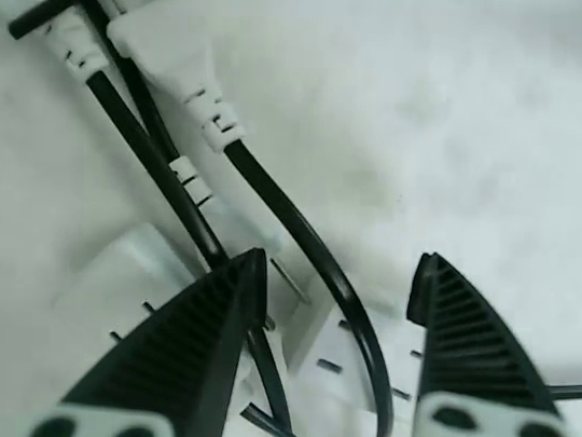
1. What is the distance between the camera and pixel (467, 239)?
Approximately 14.5 centimeters
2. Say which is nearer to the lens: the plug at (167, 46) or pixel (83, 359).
The plug at (167, 46)
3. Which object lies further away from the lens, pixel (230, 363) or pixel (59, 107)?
Pixel (59, 107)
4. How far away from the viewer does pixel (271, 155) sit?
Approximately 13.7 centimeters
